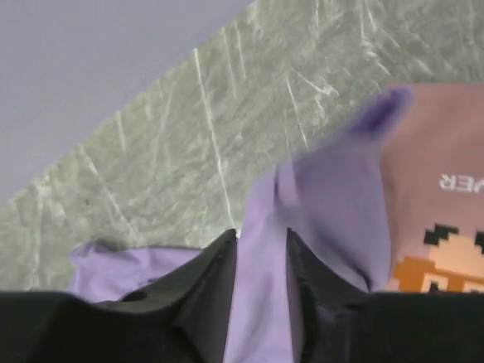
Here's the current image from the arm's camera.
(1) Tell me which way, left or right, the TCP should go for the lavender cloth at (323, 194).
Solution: right
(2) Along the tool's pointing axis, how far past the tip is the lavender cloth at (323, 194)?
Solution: 15.9 centimeters
